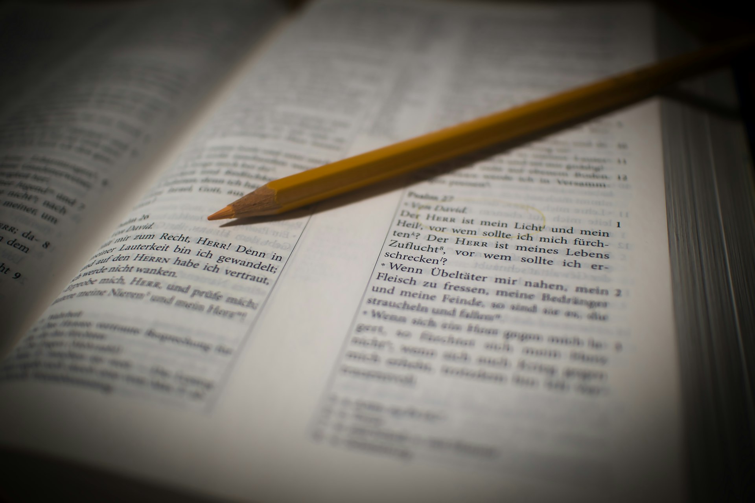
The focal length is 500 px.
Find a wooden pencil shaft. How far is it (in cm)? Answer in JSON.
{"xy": [492, 130], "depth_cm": 11.8}
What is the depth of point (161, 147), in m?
0.134
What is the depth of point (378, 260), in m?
0.102
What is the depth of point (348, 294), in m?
0.097
